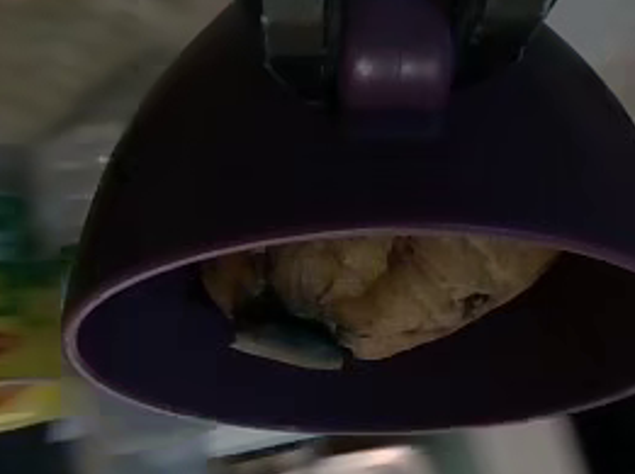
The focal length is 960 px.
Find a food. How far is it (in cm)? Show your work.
Location: (378, 297)
Edge pixels: (227, 315), (538, 276)
Apparent size = √((538 - 227)² + (315 - 276)²) = 313 px
Real size ≈ 5.4 cm
Depth = focal length × real size / apparent size = 960 × 5.4 / 313 = 16.6 cm
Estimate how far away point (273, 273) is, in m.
0.165
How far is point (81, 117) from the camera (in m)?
0.430
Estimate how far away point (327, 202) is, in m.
0.094
